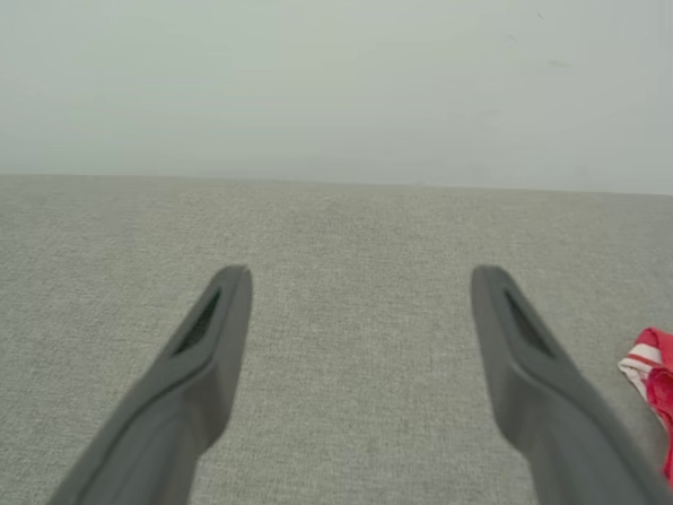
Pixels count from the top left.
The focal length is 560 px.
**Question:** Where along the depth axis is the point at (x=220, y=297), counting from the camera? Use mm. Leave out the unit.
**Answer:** 98

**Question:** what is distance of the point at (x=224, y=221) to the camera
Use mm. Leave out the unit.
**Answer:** 451

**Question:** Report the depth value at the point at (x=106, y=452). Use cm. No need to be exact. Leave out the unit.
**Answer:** 7

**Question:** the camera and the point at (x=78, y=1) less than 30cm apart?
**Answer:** no

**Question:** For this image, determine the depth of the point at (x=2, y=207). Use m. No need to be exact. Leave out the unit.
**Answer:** 0.49

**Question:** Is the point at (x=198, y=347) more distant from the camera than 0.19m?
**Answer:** no

